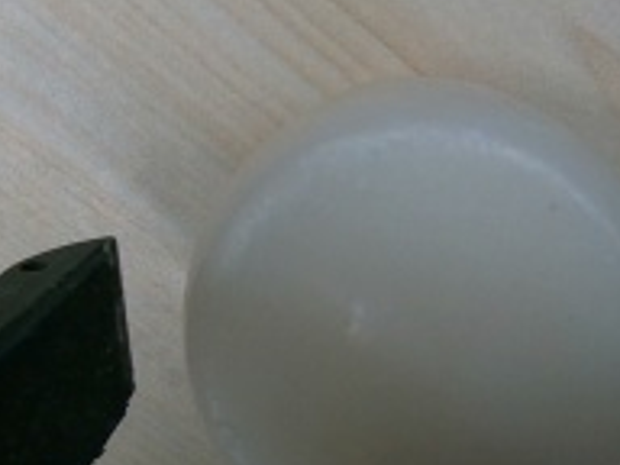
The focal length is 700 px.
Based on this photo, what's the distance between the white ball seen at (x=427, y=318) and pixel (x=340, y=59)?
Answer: Between the white ball seen at (x=427, y=318) and pixel (x=340, y=59), the distance is 0.047 m.
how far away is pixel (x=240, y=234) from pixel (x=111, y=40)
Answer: From pixel (x=111, y=40) to pixel (x=240, y=234) it is 0.046 m.
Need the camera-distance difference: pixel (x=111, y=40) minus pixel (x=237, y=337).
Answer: With pixel (x=237, y=337) set to zero depth, pixel (x=111, y=40) sits at 0.023 m.
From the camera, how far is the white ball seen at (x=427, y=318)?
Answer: The white ball seen at (x=427, y=318) appears at a camera distance of 0.091 m.
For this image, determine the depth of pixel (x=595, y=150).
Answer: Pixel (x=595, y=150) lies at roughly 0.114 m from the camera.
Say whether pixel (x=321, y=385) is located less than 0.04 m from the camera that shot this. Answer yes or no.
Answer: no
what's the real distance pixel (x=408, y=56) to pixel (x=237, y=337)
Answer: distance from pixel (x=408, y=56) to pixel (x=237, y=337) is roughly 0.053 m
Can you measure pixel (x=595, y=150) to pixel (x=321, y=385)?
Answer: Pixel (x=595, y=150) and pixel (x=321, y=385) are 0.062 m apart.
